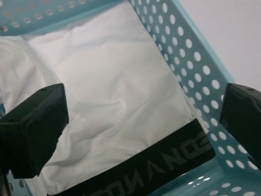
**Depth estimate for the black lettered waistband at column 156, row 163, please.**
roughly 7.6 in

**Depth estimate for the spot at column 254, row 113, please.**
roughly 2.9 in

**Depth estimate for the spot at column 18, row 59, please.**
roughly 8.2 in

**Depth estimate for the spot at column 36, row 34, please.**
roughly 9.3 in

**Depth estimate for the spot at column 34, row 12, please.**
roughly 8.4 in

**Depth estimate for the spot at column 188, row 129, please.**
roughly 8.1 in

